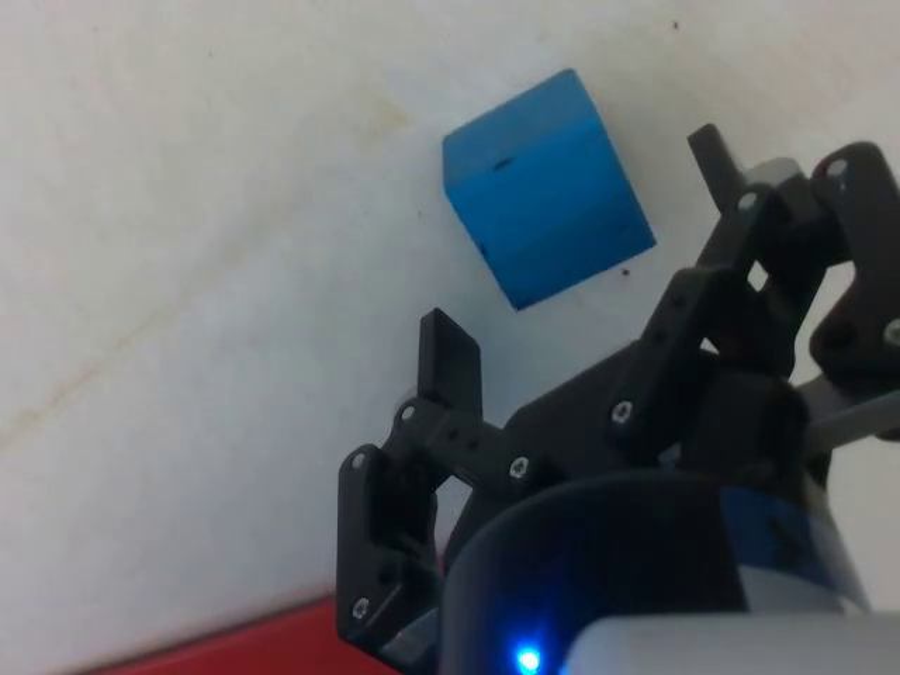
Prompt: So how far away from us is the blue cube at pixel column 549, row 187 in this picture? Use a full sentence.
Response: The range from the camera to the blue cube at pixel column 549, row 187 is 24.2 cm.

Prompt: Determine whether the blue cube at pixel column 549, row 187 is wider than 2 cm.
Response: yes

